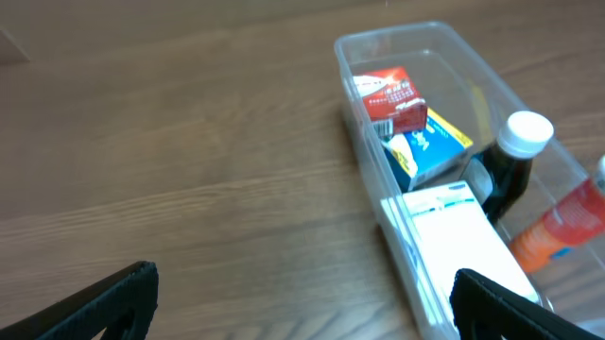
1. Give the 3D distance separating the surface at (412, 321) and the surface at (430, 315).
4.4cm.
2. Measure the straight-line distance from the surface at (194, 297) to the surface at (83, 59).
52.3cm.
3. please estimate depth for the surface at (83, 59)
55.9cm.
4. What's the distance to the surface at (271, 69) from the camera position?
49.1cm.
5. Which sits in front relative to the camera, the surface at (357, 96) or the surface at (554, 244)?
The surface at (554, 244).
